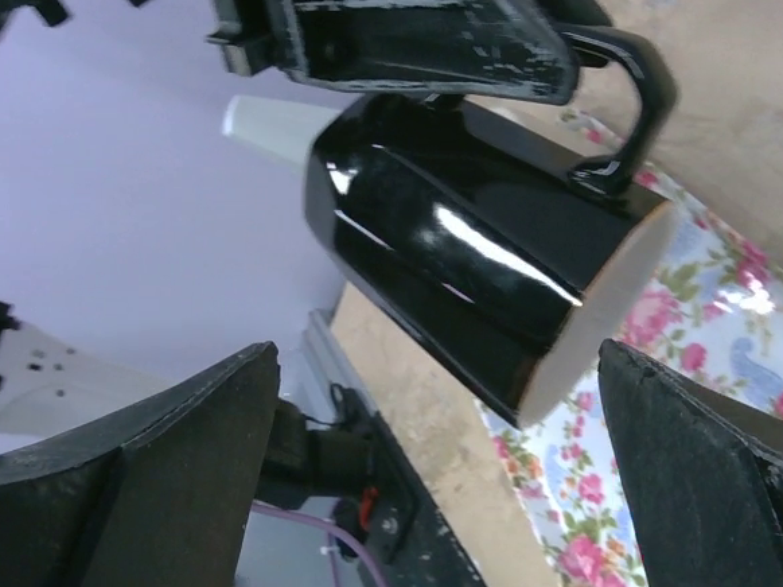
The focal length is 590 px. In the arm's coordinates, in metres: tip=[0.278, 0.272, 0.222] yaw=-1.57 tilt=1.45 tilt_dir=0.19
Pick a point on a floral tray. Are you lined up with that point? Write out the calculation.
Floral tray: pixel (728, 321)
Where the gripper would land if lowered vertically: (510, 403)
Offset right in the image: about -0.024 m, after correcting for the viewing angle (in raw pixels, the point is right of the landing spot)
Offset up in the image: about 0.081 m
Image right, in the arm's axes = (cos(yaw), sin(yaw)) = (cos(-1.57), sin(-1.57)) = (0.001, -1.000)
Image up, in the arm's axes = (-sin(yaw), cos(yaw)) = (1.000, 0.001)
Move = offset right * image right + offset up * image up = -0.024 * (0.001, -1.000) + 0.081 * (1.000, 0.001) = (0.081, 0.024) m
Target = tip + move = (0.278, 0.272) + (0.081, 0.024) = (0.359, 0.296) m
Length of the move = sqrt(0.081^2 + 0.024^2) = 0.084 m
Lined up (within 0.02 m)? 0.084 >= 0.02, so no
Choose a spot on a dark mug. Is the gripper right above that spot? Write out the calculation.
Dark mug: pixel (498, 237)
Where the gripper would land if lowered vertically: (510, 403)
Offset right in the image: about 0.021 m, after correcting for the viewing angle (in raw pixels, the point is left of the landing spot)
Offset up in the image: about 0.036 m
Image right, in the arm's axes = (cos(yaw), sin(yaw)) = (cos(-1.57), sin(-1.57)) = (0.001, -1.000)
Image up, in the arm's axes = (-sin(yaw), cos(yaw)) = (1.000, 0.001)
Move = offset right * image right + offset up * image up = 0.021 * (0.001, -1.000) + 0.036 * (1.000, 0.001) = (0.036, -0.021) m
Target = tip + move = (0.278, 0.272) + (0.036, -0.021) = (0.314, 0.251) m
Length of the move = sqrt(0.036^2 + (-0.021)^2) = 0.042 m
Lined up (within 0.02 m)? 0.042 >= 0.02, so no
